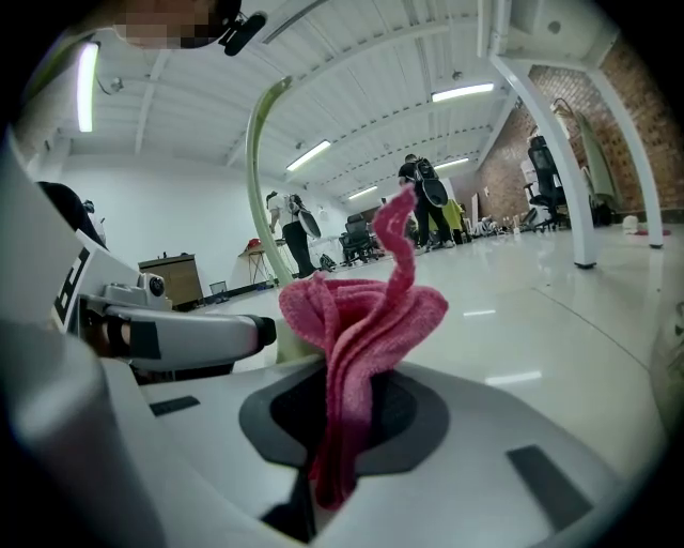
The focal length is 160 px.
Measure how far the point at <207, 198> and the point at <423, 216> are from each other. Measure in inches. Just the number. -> 148.5
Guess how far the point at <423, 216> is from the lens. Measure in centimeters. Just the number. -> 215.4
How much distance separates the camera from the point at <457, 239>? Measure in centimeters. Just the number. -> 226.4
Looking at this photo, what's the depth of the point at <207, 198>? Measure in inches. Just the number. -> 91.3
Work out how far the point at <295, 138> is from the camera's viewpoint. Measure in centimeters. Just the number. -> 270.0
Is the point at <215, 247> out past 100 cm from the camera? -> Yes
